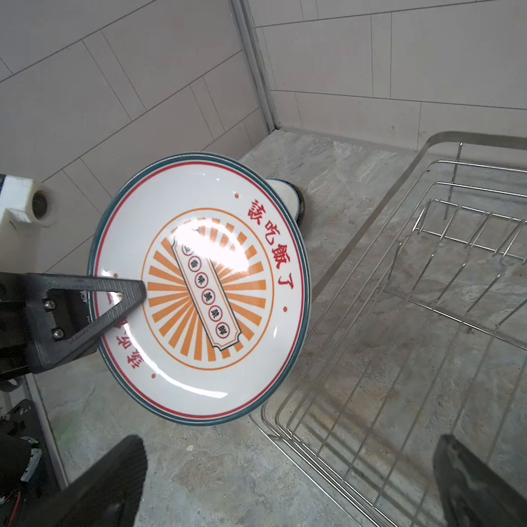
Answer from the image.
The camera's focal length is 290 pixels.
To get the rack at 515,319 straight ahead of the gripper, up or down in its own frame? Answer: down
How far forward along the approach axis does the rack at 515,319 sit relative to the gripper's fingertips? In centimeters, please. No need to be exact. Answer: ~21 cm
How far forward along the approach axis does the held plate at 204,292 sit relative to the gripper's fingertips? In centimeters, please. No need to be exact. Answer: ~13 cm
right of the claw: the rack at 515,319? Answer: yep
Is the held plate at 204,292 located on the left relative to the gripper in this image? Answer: yep
